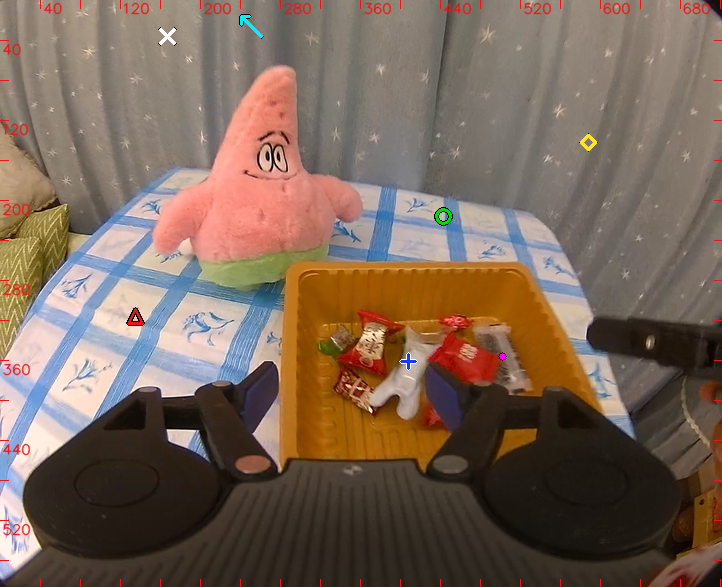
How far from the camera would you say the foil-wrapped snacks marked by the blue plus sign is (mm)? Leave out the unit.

306

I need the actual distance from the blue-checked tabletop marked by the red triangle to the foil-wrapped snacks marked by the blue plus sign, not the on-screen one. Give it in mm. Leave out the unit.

322

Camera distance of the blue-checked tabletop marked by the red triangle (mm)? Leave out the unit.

350

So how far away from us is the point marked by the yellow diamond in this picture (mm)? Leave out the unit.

496

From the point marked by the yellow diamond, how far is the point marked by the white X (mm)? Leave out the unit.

868

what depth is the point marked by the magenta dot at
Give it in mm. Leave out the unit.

321

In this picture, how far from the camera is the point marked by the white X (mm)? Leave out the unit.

463

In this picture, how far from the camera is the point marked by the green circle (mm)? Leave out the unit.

559

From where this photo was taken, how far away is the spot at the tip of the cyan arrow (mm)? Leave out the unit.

438

